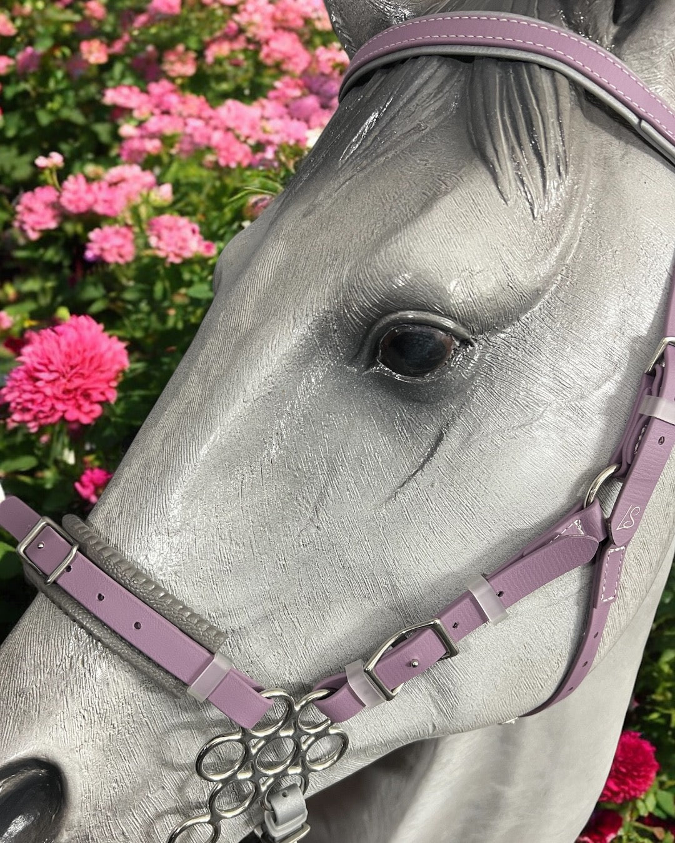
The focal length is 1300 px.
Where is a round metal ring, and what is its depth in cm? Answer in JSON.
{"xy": [214, 746], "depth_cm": 72.2}
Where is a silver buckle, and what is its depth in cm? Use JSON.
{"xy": [395, 640], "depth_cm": 72.5}
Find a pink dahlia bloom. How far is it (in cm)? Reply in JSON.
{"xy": [630, 770], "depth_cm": 125.1}
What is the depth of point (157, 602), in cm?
71.1
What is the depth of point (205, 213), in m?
1.642
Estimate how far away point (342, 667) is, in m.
0.739
